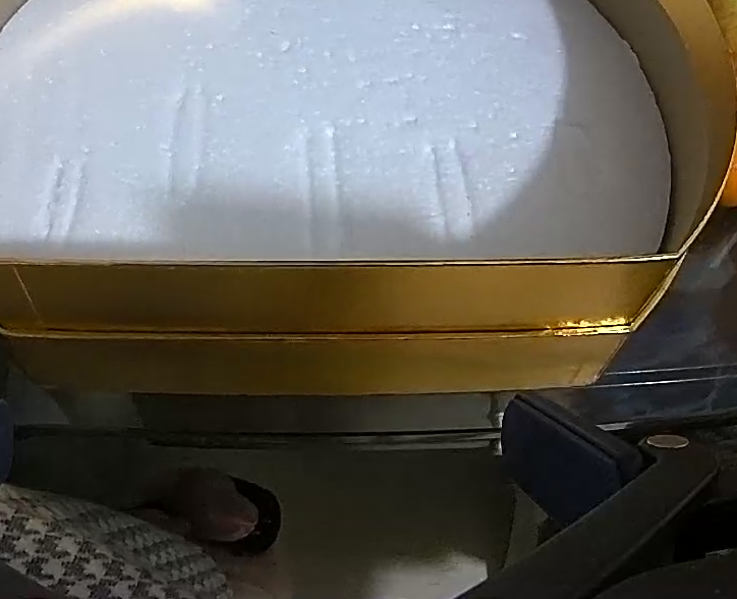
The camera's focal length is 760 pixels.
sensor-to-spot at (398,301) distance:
0.230 metres
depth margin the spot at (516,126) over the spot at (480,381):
0.059 metres
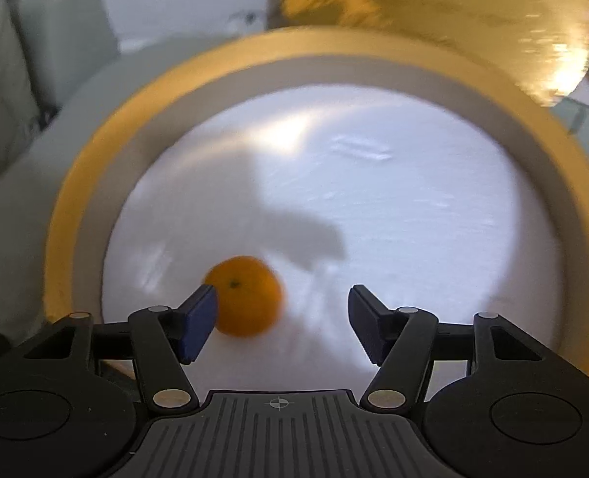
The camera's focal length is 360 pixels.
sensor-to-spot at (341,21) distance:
0.318 metres
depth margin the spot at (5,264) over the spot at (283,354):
0.064 metres
